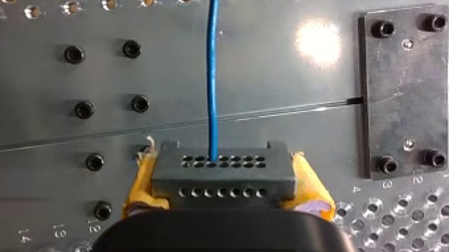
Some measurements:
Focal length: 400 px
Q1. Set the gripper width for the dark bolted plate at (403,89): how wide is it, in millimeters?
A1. About 51 millimeters across.

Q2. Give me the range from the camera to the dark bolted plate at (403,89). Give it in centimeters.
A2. Around 23.3 centimeters.

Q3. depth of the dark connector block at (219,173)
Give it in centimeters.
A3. Looks like 11.4 centimeters.

